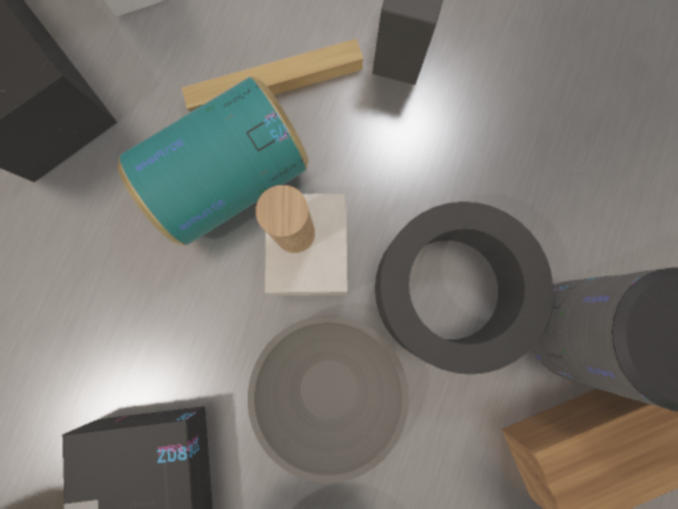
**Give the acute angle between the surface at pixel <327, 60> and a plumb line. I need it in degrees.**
89

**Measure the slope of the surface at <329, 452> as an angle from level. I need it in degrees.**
43

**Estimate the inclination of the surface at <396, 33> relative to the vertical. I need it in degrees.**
0

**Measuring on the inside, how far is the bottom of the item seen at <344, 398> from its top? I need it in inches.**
1.1

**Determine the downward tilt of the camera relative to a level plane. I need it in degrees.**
83

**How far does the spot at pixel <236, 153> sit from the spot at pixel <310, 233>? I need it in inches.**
2.9

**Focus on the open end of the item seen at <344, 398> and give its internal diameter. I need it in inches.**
4.0

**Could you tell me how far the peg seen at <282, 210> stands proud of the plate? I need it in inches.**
2.5

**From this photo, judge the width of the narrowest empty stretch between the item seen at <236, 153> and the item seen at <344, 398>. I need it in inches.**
3.4

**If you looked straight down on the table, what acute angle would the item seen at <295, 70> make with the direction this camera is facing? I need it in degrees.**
74

